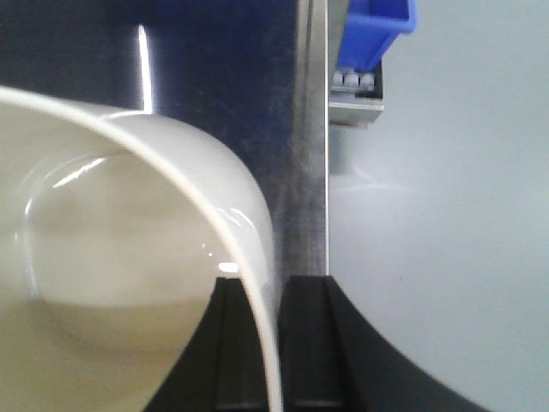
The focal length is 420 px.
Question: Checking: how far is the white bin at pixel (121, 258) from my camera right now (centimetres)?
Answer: Approximately 17.6 cm.

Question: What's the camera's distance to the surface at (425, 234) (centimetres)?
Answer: The depth is 106.3 cm.

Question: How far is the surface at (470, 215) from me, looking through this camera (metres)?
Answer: 1.077 m or so.

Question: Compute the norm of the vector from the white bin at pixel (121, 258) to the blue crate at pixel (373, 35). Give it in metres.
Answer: Somewhere around 0.774 m.

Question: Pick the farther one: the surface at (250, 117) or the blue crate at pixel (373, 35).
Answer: The blue crate at pixel (373, 35) sits farther back.

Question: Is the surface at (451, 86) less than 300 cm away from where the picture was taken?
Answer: yes

